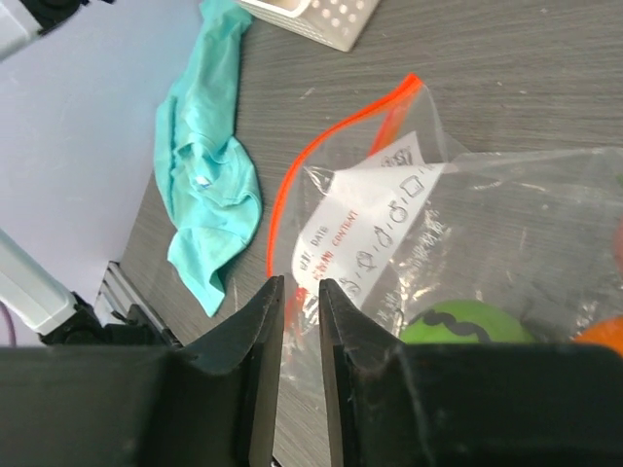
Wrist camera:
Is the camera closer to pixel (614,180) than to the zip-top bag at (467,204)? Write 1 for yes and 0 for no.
1
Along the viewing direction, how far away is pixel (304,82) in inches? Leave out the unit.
18.8
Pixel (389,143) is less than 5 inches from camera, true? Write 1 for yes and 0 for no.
0
